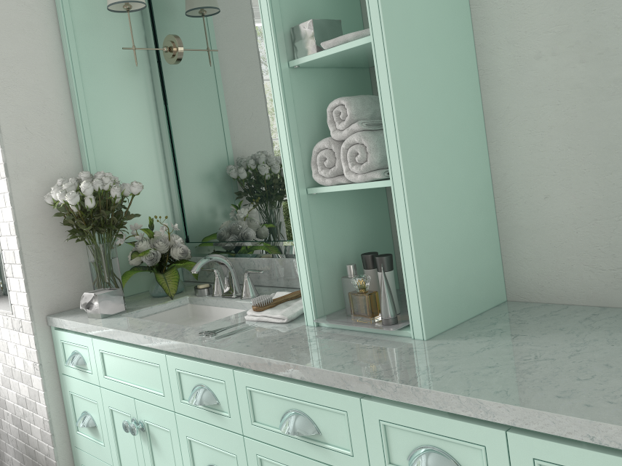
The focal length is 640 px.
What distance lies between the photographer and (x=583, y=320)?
176 cm

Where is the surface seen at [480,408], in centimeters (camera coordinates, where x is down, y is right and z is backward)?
(36, 35, -135)

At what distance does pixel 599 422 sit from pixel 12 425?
322 centimetres

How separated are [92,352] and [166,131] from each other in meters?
1.21

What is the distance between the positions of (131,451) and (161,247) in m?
0.90

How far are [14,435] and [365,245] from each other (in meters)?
2.35

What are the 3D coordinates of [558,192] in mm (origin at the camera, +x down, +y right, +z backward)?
(-121, 736, -1893)

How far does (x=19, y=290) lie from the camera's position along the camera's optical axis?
10.1 feet

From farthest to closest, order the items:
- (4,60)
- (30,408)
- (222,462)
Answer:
(30,408) → (4,60) → (222,462)

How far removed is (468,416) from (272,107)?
5.70 feet

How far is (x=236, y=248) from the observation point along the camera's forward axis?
3.11m

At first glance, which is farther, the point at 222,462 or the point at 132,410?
the point at 132,410

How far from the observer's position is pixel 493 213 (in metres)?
2.05

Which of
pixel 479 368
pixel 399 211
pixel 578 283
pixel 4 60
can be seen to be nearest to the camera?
pixel 479 368

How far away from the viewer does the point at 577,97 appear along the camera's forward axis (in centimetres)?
180

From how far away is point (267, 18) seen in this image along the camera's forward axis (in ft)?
6.67

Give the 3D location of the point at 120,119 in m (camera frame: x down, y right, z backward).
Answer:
(-0.58, -0.97, -3.27)

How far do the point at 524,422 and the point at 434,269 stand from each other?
623 millimetres

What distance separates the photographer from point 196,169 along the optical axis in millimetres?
3258

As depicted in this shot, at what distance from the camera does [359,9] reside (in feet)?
7.55

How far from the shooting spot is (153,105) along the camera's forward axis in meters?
3.40

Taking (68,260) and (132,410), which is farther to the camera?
(68,260)

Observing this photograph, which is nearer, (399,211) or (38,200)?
(399,211)
